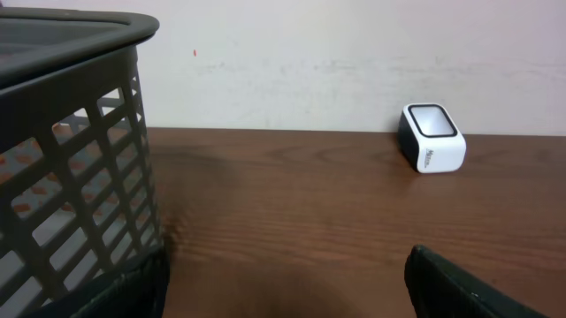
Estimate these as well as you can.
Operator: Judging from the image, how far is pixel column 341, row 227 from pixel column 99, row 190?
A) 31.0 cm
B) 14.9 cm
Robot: A
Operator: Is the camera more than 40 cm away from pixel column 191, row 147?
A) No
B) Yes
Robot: B
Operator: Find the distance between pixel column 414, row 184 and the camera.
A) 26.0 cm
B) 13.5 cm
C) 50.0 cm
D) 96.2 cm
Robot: C
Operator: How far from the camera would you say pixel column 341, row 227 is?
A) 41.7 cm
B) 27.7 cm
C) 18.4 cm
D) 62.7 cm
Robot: A
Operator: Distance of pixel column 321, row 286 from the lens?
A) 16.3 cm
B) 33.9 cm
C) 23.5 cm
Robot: B
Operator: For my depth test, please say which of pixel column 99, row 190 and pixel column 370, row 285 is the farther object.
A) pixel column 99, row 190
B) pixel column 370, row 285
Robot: B
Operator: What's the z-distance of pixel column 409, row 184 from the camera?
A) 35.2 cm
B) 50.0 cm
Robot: B
